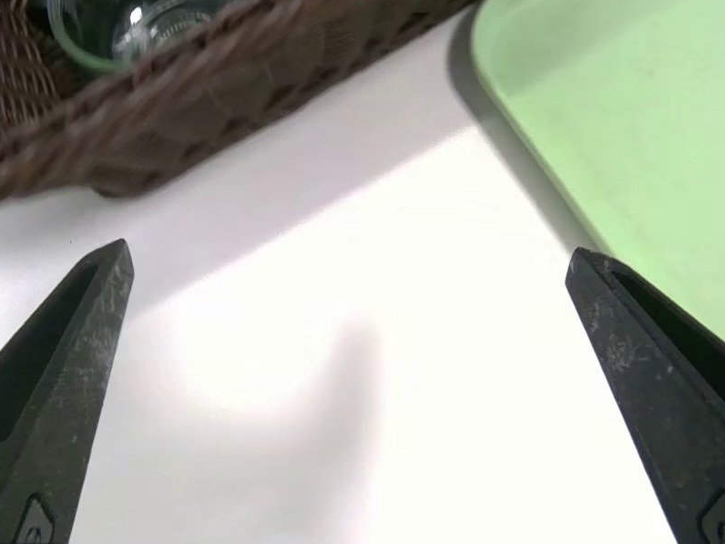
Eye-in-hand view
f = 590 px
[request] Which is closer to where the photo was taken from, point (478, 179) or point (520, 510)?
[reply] point (520, 510)
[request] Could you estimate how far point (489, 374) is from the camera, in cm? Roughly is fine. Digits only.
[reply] 22
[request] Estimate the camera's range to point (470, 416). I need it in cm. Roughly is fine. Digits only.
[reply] 22
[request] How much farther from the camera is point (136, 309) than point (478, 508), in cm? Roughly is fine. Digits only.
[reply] 4
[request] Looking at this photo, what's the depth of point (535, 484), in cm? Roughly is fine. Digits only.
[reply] 21
